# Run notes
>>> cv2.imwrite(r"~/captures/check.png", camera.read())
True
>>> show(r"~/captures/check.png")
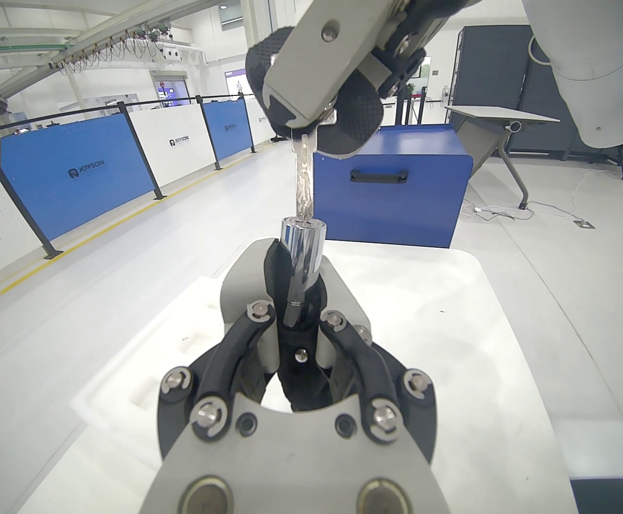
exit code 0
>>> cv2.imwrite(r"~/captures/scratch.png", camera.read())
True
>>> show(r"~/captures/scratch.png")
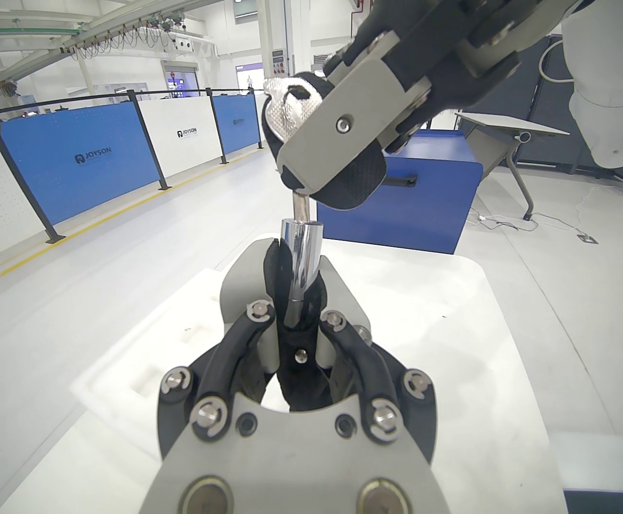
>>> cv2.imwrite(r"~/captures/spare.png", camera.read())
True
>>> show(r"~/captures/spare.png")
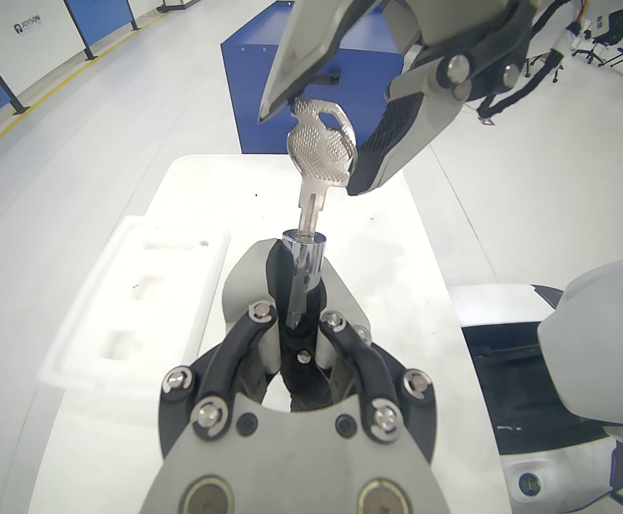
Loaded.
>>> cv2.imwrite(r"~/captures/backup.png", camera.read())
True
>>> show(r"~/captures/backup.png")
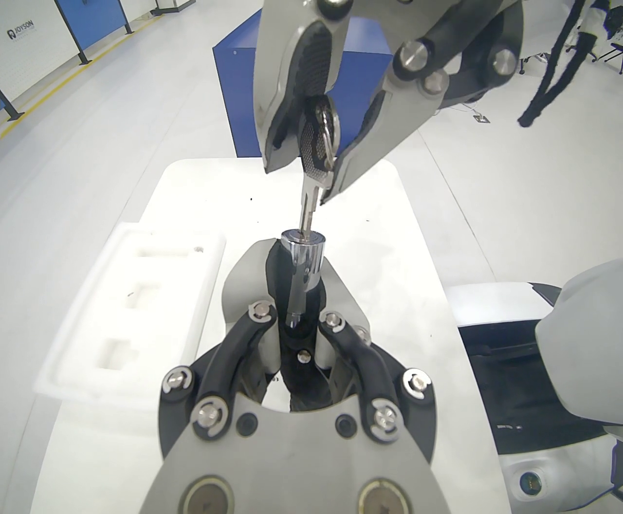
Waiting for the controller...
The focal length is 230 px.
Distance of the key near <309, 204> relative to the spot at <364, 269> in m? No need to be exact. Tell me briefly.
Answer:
Around 0.4 m, point to point.
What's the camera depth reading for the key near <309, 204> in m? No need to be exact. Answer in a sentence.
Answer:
The key near <309, 204> sits about 0.1 m away.
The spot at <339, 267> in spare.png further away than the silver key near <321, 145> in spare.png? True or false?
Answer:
true
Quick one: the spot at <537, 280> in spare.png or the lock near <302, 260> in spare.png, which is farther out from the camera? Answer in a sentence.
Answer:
I'd go with the spot at <537, 280> in spare.png.
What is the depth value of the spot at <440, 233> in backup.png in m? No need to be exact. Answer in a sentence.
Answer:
I'd say 1.3 m.
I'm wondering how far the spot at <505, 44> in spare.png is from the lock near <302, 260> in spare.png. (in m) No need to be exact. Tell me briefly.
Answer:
roughly 0.1 m
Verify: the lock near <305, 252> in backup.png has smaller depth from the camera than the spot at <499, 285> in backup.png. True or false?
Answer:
true
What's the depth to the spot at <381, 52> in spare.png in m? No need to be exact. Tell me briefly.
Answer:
Estimated at 0.5 m.
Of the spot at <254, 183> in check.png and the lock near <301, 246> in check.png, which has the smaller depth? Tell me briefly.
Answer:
The lock near <301, 246> in check.png, it seems.
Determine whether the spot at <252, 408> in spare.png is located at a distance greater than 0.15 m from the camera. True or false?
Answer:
false
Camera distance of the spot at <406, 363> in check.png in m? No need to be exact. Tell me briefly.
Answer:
About 0.3 m.
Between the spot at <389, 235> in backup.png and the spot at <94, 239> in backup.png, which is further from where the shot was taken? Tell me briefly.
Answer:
The spot at <94, 239> in backup.png, I'd say.
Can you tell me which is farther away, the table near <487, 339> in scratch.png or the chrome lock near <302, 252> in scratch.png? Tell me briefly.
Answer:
the table
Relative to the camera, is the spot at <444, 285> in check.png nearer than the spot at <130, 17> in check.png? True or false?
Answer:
true
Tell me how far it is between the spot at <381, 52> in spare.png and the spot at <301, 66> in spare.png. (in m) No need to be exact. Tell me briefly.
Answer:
Roughly 0.6 m.
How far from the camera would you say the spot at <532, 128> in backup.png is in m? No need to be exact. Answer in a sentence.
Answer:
I'd say 1.9 m.
